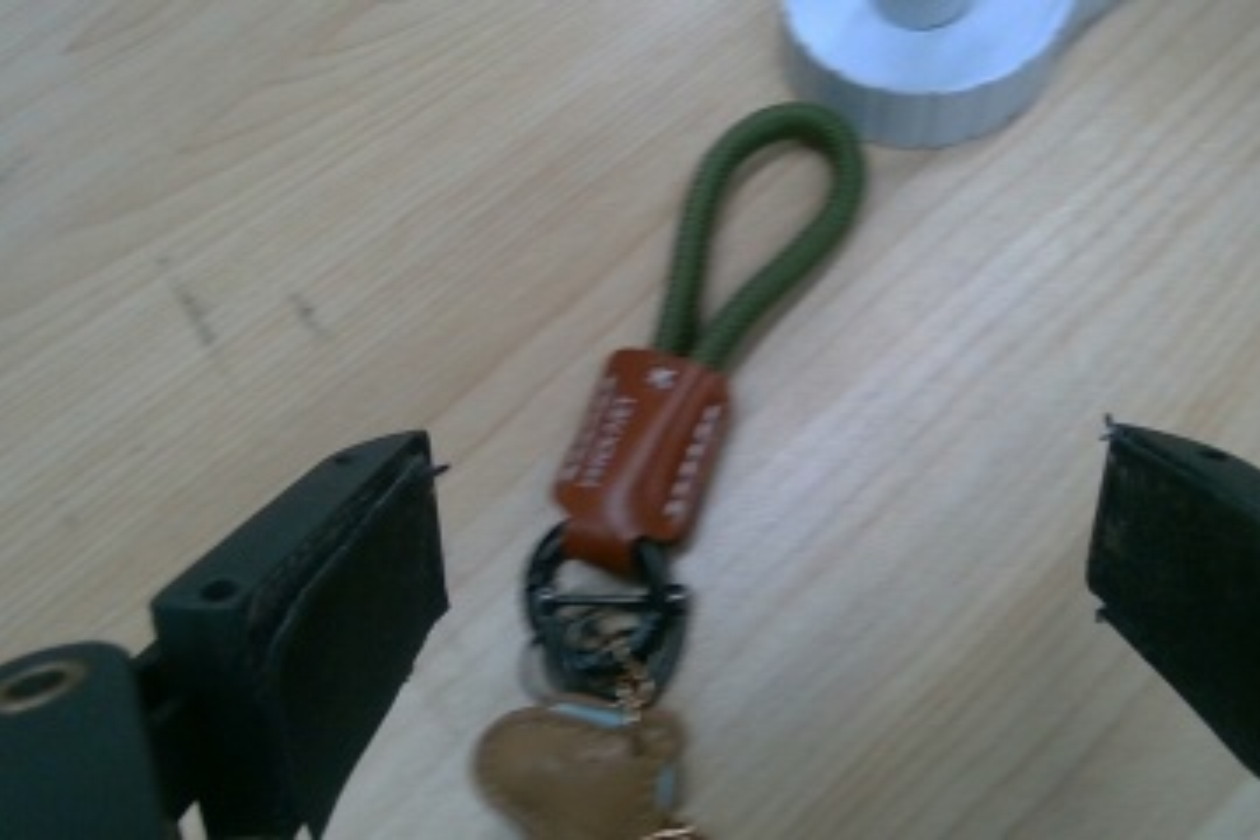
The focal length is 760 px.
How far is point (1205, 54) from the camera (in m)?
0.157
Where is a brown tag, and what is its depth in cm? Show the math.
Location: (638, 467)
Edges: (602, 564), (676, 360)
Span in pixels = √((676 - 602)² + (564 - 360)²) = 217 px
Real span ≈ 3.8 cm
Depth = focal length · real span / span in pixels = 760 · 3.8 / 217 = 13.3 cm
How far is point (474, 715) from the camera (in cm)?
13.2
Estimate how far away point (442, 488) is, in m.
0.147
